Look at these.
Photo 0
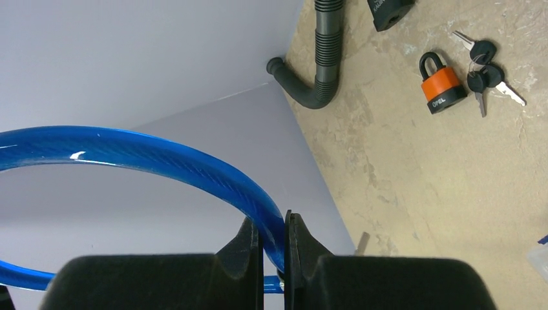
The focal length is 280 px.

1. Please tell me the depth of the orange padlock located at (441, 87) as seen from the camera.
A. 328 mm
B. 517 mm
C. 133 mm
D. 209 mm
A
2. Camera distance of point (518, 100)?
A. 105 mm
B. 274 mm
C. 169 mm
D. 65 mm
B
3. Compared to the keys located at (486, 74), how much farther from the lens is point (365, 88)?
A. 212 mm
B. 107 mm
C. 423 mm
A
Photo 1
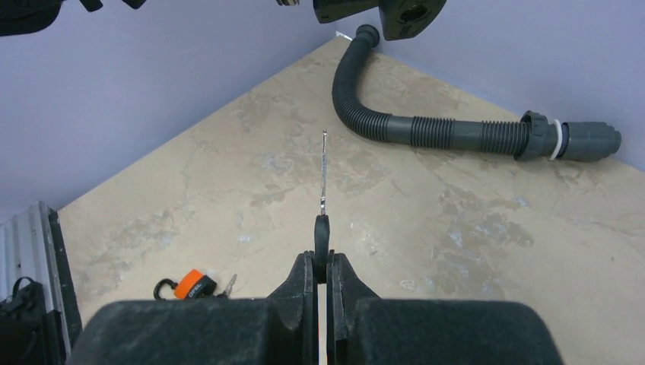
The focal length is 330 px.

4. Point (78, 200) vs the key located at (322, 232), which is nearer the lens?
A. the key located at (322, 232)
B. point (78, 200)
A
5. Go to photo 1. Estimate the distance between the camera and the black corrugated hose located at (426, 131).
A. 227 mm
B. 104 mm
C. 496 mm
C
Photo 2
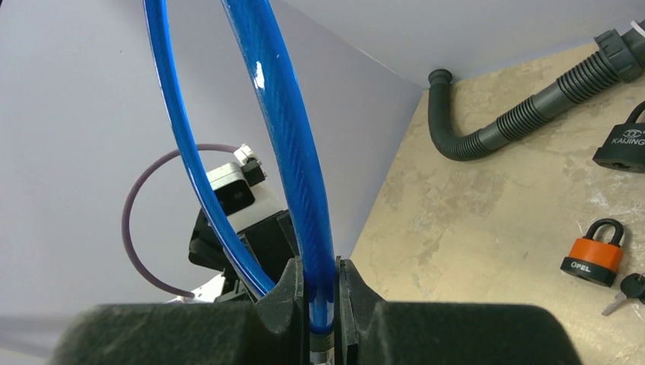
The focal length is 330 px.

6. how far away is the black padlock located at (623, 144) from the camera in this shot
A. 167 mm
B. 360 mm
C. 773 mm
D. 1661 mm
B
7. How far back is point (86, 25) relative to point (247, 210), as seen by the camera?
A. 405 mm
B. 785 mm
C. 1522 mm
A
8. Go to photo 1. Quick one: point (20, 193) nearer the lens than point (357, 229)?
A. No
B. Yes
A
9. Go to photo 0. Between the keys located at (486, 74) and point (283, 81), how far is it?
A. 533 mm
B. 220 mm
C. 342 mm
A
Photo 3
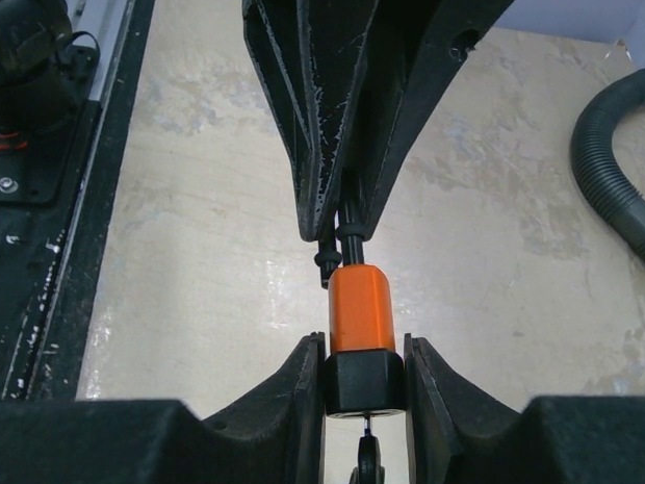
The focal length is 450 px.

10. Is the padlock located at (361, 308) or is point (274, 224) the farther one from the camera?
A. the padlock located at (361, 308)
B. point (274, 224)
B
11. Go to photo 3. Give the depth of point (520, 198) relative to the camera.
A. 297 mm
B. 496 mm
B
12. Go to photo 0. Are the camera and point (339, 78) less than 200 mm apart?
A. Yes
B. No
B
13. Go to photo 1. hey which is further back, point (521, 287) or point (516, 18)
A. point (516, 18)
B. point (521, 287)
A
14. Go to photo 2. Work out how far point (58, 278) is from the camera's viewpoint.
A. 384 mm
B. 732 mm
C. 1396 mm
B
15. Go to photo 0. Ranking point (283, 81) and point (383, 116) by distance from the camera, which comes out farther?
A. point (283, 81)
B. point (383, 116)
A
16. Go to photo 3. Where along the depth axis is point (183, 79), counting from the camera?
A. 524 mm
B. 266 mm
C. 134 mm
A
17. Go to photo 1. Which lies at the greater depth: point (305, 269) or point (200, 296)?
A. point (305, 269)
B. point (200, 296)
B
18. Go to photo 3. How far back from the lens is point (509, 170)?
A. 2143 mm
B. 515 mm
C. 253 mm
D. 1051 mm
B
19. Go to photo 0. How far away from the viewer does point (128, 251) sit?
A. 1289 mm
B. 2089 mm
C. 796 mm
C
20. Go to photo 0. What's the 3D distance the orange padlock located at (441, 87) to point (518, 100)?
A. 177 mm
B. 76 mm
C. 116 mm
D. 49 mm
B
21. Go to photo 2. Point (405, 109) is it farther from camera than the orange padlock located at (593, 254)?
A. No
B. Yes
B
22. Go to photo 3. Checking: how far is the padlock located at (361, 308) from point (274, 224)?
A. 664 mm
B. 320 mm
B
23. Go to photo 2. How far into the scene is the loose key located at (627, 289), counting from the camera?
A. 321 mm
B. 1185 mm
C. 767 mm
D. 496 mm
A
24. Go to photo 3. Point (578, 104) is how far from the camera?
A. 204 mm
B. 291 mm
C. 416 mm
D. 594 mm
D
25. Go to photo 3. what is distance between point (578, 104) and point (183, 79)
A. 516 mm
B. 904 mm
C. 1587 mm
A
